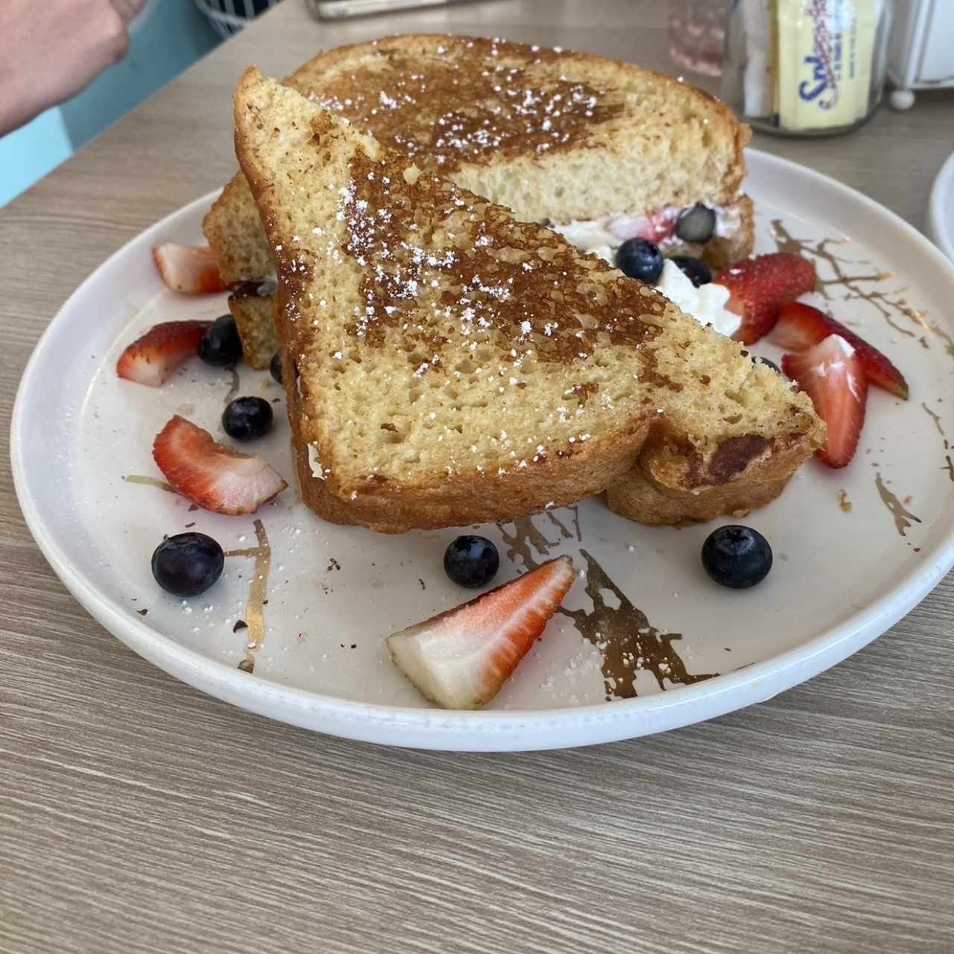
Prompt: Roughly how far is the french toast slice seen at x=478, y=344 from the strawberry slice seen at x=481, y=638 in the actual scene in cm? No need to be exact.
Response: approximately 7 centimeters

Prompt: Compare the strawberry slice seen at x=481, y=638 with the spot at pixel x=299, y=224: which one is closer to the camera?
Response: the strawberry slice seen at x=481, y=638

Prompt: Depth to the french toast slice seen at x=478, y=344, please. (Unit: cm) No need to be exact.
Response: approximately 29 centimeters

